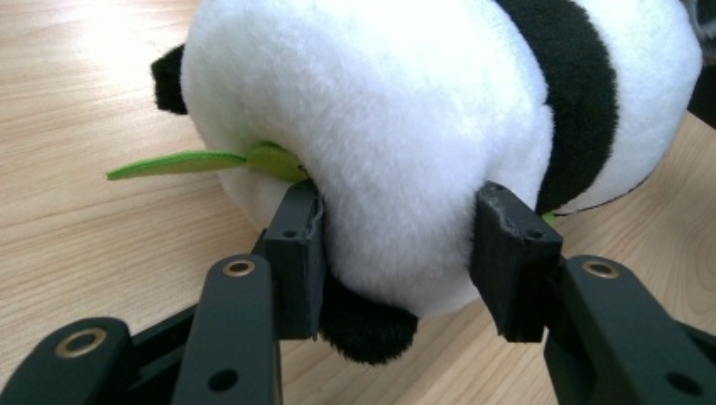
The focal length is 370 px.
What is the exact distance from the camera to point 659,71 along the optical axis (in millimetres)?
119

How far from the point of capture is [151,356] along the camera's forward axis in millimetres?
64

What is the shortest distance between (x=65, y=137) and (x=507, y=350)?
0.228m

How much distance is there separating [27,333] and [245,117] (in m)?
0.109

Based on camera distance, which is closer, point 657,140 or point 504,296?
point 504,296

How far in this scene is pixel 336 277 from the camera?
9.3 centimetres

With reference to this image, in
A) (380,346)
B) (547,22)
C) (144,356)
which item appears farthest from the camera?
(547,22)

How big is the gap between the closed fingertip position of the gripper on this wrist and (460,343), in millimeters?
88

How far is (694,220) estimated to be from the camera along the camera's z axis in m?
0.281

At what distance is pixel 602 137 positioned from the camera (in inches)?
4.25

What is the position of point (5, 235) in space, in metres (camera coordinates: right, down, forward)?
(-0.133, 0.012, 0.137)

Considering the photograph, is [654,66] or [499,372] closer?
[654,66]

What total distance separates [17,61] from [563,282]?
0.849ft

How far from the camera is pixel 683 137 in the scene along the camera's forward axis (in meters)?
0.366

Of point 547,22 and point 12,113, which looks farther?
point 12,113

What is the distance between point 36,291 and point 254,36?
0.409 ft

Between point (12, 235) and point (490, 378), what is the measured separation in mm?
200

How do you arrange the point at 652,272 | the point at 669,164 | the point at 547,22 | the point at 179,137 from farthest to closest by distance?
the point at 669,164, the point at 652,272, the point at 179,137, the point at 547,22

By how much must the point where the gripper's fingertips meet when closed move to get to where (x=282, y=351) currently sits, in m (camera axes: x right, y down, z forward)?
(-0.039, 0.055, 0.029)

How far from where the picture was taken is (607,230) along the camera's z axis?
0.242 m

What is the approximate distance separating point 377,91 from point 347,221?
29mm

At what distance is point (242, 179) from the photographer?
114mm

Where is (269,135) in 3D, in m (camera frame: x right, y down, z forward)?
(-0.022, -0.017, 0.092)

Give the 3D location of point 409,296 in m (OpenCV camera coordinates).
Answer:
(0.012, 0.023, 0.089)

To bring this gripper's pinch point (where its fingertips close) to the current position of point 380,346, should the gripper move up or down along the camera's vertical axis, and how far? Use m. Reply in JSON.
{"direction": "down", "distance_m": 0.032}

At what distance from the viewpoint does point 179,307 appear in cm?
13.9

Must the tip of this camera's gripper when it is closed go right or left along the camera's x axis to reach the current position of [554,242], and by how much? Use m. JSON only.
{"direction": "right", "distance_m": 0.026}
